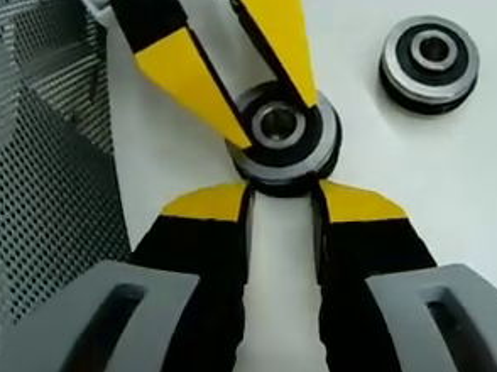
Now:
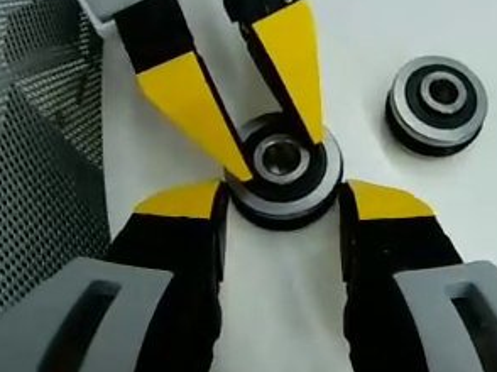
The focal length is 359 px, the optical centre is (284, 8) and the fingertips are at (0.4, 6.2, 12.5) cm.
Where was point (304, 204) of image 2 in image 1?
[302, 168]
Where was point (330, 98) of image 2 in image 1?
[320, 63]
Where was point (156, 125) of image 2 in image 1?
[158, 103]
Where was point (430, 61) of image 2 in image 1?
[420, 21]
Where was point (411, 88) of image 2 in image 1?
[402, 48]
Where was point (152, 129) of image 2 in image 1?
[156, 107]
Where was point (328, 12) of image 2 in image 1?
out of view
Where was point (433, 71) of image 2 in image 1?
[423, 30]
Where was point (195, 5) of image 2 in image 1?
out of view
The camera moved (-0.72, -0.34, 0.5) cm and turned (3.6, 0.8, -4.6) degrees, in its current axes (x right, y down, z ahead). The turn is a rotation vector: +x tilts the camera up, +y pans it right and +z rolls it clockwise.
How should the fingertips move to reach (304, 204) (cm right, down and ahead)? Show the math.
In image 1: (302, 168)
Lens distortion: too large to triangulate
Depth ≈ 10.6 cm
Right of the camera ≈ 0.7 cm
Down from the camera ≈ 6.5 cm
Offset = (right, down, depth) − fingertips = (0.7, 6.5, 10.6) − (0.4, 6.2, 12.5) = (0.3, 0.3, -1.9) cm
Between the fingers? yes
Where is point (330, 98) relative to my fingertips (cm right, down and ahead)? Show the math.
In image 1: (320, 63)
Lens distortion: too large to triangulate
Depth ≈ 15.5 cm
Right of the camera ≈ 2.1 cm
Down from the camera ≈ 4.0 cm
Offset = (right, down, depth) − fingertips = (2.1, 4.0, 15.5) − (0.4, 6.2, 12.5) = (1.7, -2.2, 3.0) cm
Between the fingers? no
